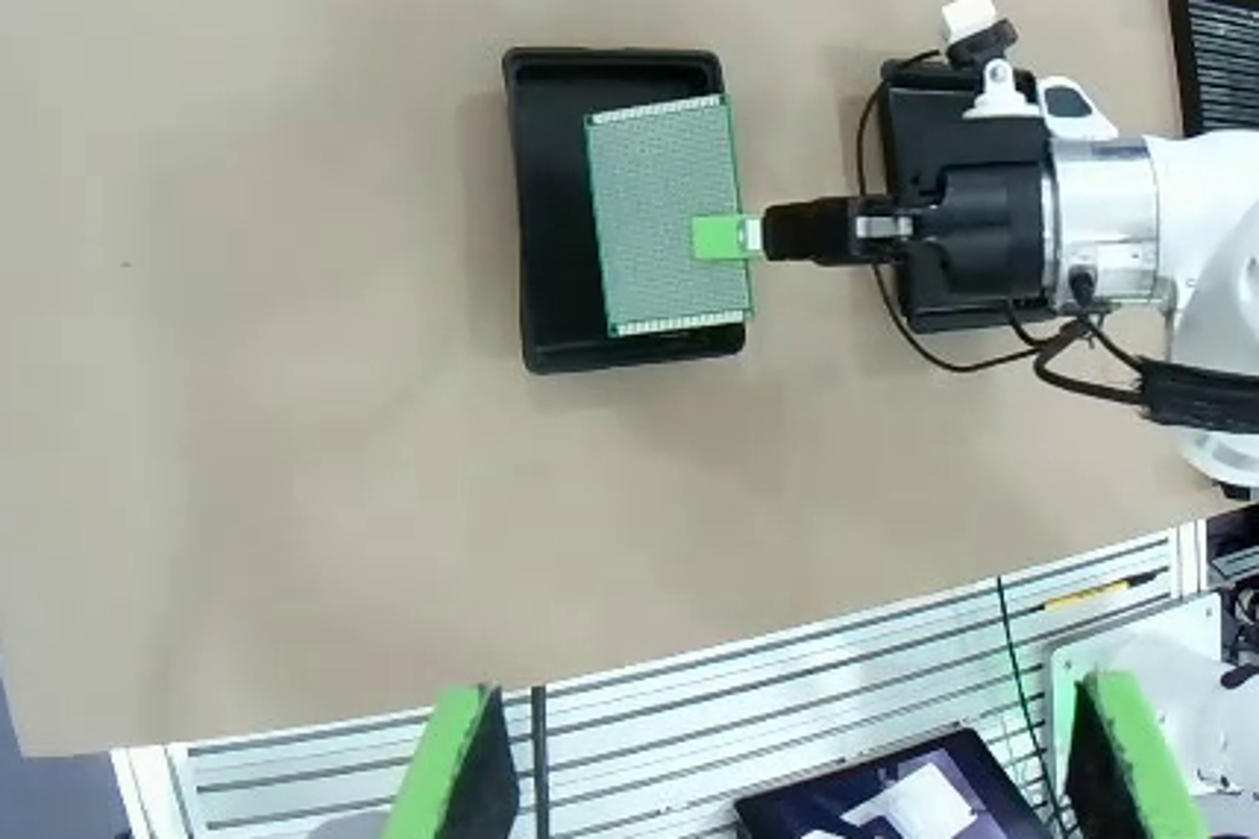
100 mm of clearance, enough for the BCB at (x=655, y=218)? yes
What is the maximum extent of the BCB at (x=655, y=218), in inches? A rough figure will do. 5 in
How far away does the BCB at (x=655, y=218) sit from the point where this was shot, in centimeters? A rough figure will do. 55 cm
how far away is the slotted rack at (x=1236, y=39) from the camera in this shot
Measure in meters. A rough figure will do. 0.89 m
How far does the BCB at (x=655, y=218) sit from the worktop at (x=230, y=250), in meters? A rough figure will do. 0.24 m
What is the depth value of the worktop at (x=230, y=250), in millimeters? 536 mm
